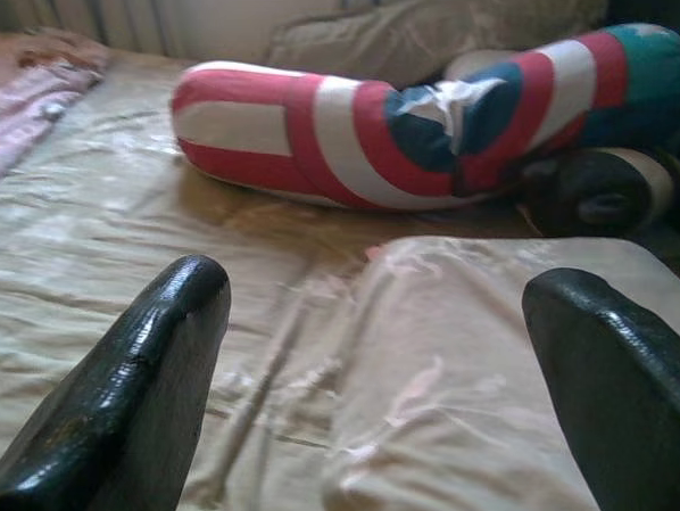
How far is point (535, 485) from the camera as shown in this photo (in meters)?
0.315

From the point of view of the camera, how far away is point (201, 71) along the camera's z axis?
0.783 m

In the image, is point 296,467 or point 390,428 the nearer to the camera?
point 390,428

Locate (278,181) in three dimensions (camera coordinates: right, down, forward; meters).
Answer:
(-0.102, -0.122, 0.758)

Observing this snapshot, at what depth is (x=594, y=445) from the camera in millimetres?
77

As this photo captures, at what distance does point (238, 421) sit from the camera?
0.459 meters

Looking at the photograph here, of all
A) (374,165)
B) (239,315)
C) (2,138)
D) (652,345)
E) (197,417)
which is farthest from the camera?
(2,138)

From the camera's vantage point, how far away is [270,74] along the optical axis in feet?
2.467

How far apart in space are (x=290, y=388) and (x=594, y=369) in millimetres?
451

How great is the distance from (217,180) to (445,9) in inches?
28.80

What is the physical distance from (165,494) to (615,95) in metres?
0.784

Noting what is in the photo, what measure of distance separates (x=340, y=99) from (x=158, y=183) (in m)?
0.369

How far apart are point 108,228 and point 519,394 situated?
627 millimetres

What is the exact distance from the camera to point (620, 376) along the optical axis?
6.9 centimetres

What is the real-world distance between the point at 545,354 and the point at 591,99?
0.705m

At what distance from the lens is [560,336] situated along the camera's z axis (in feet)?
0.288

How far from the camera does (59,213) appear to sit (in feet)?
2.381

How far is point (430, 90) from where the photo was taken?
73.5 cm

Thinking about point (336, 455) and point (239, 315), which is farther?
point (239, 315)

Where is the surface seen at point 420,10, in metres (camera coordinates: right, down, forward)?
(0.202, -0.616, 1.150)

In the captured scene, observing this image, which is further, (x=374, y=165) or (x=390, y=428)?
(x=374, y=165)

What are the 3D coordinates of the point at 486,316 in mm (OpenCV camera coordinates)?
(149, 63, 464)

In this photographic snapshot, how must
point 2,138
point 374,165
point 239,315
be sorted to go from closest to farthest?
1. point 239,315
2. point 374,165
3. point 2,138
